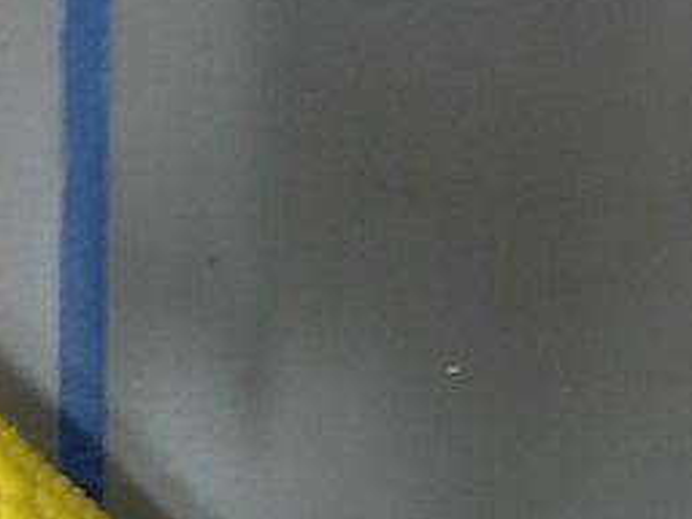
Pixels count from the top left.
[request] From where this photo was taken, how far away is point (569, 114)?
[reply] About 0.282 m.
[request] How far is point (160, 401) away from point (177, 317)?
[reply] Somewhere around 0.020 m.
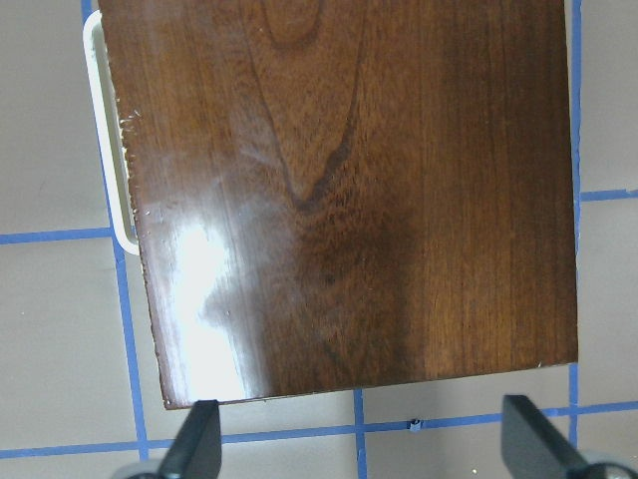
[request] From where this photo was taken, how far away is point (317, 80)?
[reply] About 0.234 m.
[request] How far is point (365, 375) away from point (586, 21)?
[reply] Somewhere around 0.439 m.
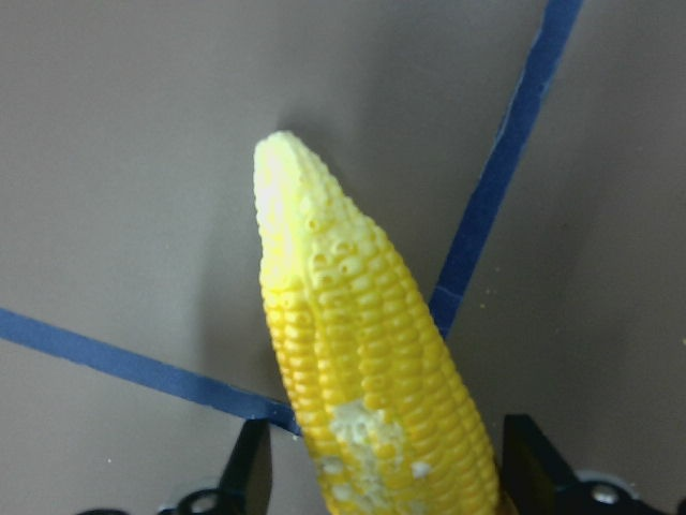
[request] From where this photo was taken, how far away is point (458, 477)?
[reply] About 0.128 m.
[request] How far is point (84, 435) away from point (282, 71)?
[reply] Somewhere around 0.140 m.
